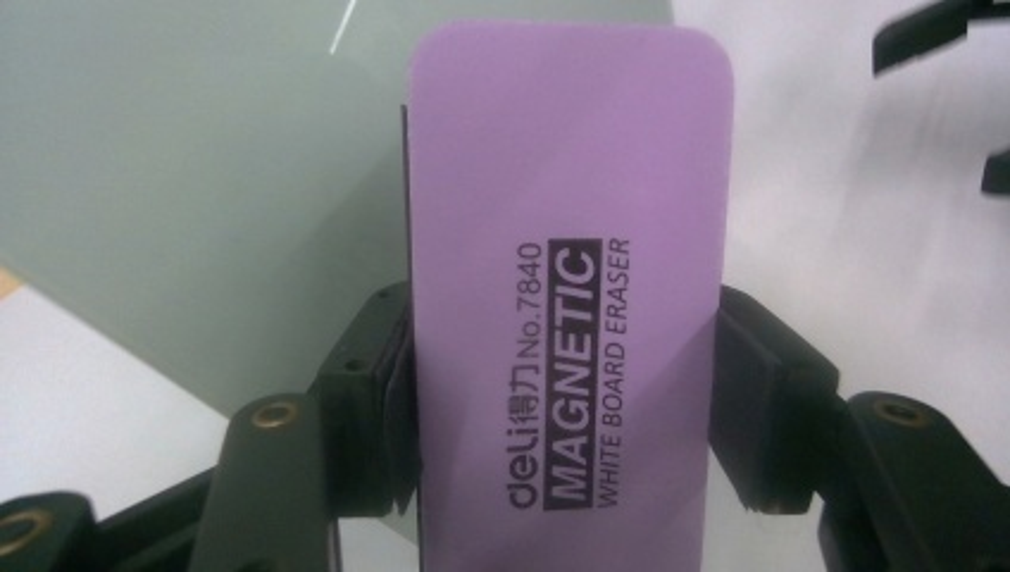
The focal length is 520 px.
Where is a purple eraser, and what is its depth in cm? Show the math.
Pixel: (572, 115)
Opposite edges: (415, 297), (718, 297)
Size in pixels = 718 - 415 = 303 px
True size ≈ 4.8 cm
Depth = focal length · true size / size in pixels = 520 · 4.8 / 303 = 8.2 cm
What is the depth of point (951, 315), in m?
0.244
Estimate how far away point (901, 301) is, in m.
0.250
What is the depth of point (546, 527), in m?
0.085
